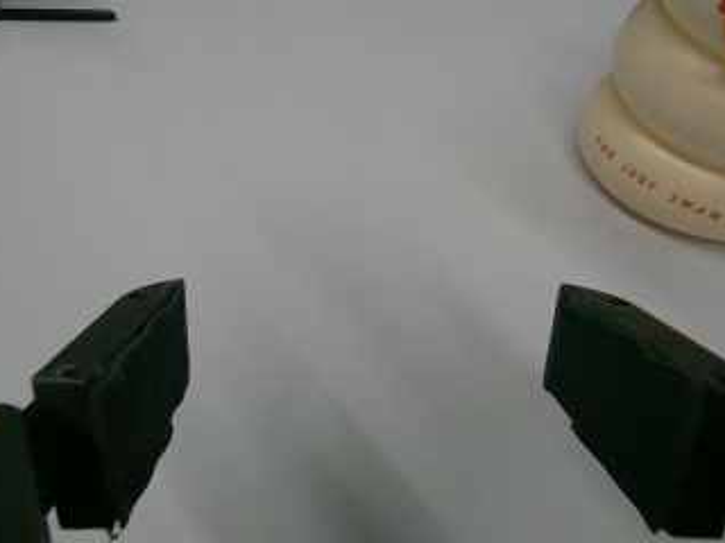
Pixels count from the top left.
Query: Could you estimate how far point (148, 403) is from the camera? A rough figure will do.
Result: Approx. 74 millimeters
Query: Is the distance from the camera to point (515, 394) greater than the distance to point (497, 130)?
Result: No
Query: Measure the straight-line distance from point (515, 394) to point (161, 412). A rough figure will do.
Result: Approx. 117 millimeters
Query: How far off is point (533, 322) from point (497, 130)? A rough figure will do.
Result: Approx. 105 millimeters
